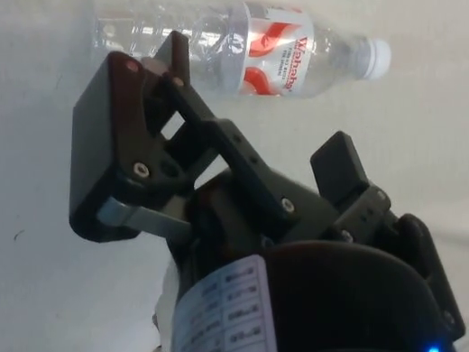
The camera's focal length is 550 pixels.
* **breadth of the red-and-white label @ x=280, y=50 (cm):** 5
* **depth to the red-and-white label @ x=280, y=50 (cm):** 39
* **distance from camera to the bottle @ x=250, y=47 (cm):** 38
